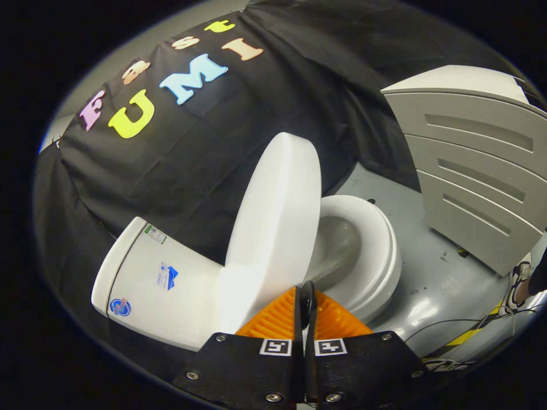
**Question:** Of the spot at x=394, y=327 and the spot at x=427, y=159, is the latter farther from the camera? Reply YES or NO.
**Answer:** NO.

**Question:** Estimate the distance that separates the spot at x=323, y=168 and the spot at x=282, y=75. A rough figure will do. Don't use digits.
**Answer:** Thirty inches.

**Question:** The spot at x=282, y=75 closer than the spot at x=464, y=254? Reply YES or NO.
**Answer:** NO.

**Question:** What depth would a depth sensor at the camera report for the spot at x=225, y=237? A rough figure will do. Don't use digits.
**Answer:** Forty-four inches.

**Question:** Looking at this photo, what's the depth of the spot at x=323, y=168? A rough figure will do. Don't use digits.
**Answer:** Forty-four inches.

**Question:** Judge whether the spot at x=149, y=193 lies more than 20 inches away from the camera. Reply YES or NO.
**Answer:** YES.

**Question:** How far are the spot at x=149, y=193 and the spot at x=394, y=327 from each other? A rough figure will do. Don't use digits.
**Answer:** Fifty-three inches.

